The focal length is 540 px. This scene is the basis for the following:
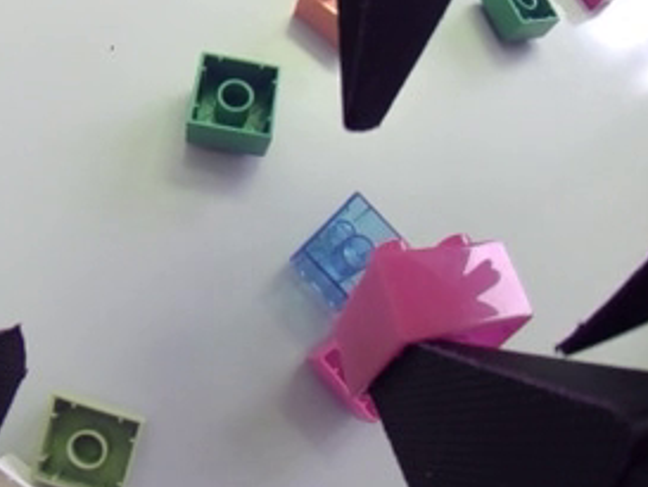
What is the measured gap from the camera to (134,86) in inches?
8.01

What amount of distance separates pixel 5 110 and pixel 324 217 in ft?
0.451

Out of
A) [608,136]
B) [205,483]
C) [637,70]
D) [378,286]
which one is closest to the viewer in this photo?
[378,286]

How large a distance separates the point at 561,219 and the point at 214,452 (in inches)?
7.33

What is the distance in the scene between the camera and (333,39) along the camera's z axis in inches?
9.04

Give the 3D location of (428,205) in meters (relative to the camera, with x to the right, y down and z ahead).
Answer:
(0.045, -0.015, 0.226)

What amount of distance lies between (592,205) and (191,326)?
0.203 m

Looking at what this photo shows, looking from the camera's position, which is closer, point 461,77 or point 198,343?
point 198,343

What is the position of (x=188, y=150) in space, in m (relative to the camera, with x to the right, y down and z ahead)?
(-0.052, -0.036, 0.204)

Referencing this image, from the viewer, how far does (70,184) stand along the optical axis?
0.188 meters

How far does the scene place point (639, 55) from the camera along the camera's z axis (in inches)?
11.69

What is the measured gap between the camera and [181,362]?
0.611ft

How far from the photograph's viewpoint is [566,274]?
23.9cm

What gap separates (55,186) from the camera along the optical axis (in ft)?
0.612

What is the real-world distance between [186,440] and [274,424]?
0.032m

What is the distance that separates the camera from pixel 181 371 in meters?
0.186

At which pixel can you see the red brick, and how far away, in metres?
[428,300], 0.099 metres

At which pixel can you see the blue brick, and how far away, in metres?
(350,248), 0.190 metres
